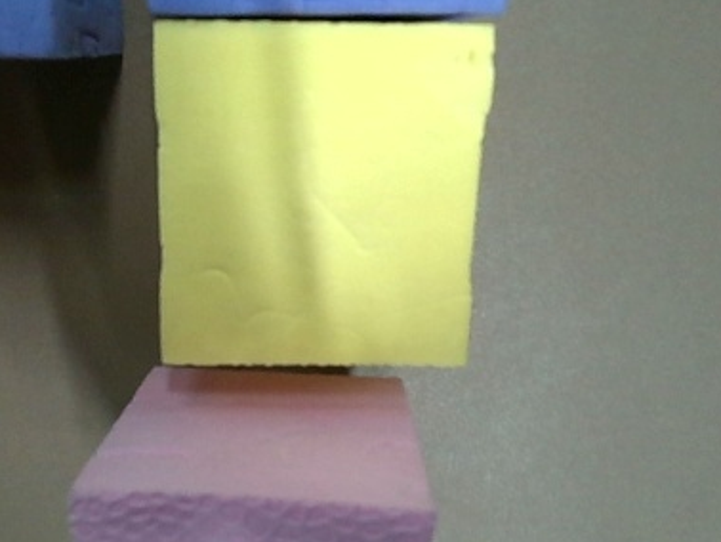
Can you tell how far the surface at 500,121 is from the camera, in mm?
192 millimeters.
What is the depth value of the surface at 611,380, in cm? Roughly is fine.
22 centimeters.
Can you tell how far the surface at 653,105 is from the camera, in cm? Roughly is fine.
19 centimeters.
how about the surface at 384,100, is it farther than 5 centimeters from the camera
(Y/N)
Y.
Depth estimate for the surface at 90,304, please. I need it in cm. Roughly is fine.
20 centimeters.
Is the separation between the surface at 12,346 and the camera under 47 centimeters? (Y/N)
Y.
